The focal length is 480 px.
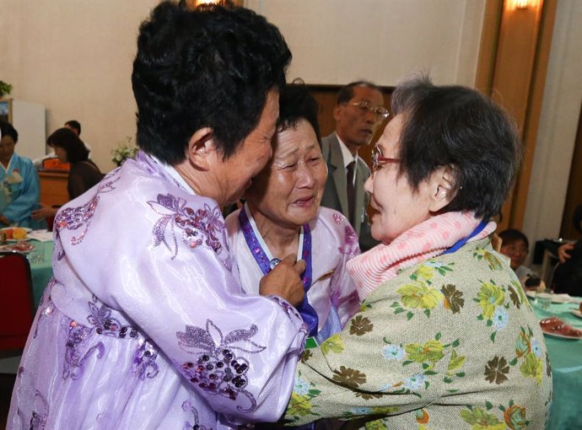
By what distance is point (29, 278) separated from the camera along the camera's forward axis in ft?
9.07

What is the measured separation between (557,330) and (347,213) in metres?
1.57

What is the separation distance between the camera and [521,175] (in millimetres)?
6207

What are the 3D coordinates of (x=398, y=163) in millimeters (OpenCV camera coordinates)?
(233, -111, 1043)

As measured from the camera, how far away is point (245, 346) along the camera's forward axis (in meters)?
0.83

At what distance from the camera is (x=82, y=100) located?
874 centimetres

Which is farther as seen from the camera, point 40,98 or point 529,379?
point 40,98

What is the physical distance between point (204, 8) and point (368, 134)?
3.01 metres

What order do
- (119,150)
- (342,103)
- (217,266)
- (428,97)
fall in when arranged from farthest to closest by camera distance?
(119,150)
(342,103)
(428,97)
(217,266)

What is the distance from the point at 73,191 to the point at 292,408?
15.3 feet

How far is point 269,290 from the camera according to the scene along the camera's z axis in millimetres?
1183

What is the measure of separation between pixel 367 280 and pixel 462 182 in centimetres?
28

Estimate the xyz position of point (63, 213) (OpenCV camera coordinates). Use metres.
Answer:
(-0.45, 0.00, 0.96)

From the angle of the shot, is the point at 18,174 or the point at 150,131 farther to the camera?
the point at 18,174

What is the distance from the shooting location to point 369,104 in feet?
12.8

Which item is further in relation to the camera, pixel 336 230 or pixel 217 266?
pixel 336 230

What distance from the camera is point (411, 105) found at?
1.05 m

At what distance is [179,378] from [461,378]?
536 mm

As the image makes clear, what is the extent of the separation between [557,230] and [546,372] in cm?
615

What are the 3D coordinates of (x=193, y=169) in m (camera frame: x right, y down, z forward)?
(-0.21, -0.10, 1.02)

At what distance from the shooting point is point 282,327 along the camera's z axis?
868 mm

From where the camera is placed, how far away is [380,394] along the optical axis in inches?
35.0

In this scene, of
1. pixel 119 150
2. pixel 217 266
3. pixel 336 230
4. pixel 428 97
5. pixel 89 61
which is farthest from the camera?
pixel 89 61
